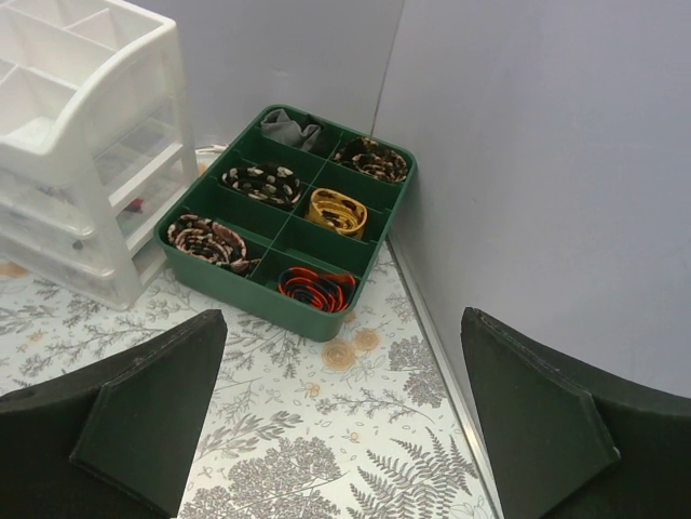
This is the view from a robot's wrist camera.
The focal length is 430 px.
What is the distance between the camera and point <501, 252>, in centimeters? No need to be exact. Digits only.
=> 45
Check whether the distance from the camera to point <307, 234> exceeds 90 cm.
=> No
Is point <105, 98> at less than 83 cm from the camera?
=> Yes
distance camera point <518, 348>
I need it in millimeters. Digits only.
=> 103
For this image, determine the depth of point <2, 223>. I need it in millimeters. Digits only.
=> 442
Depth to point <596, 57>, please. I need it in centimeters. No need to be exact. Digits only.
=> 32
